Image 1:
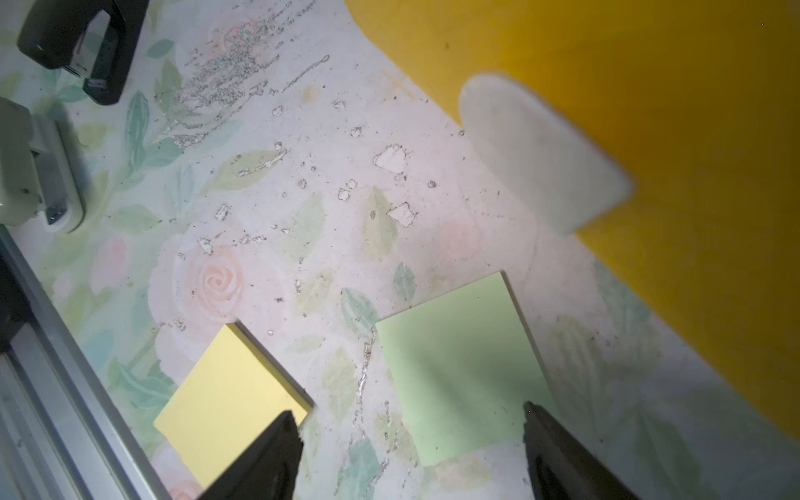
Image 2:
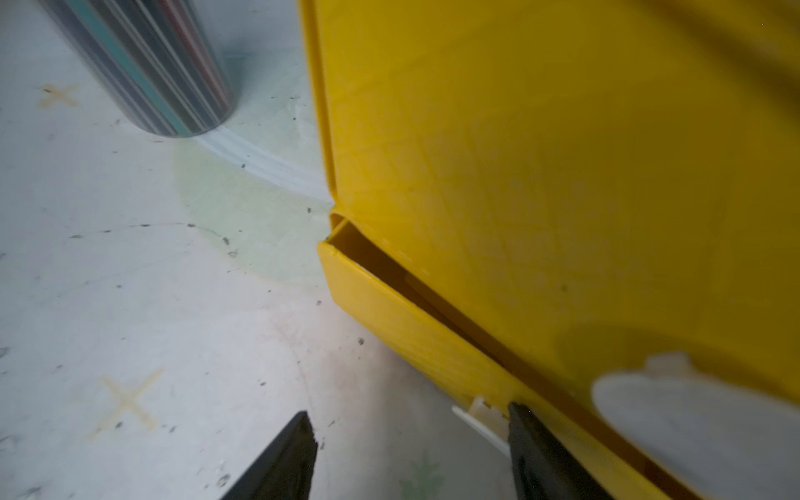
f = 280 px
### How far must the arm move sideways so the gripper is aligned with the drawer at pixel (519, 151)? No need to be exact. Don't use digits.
right by sixteen millimetres

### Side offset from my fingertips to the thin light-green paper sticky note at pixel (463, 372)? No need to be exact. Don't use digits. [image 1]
right by twenty-eight millimetres

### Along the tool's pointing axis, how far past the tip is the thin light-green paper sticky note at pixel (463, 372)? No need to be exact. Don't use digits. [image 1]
fifty-two millimetres

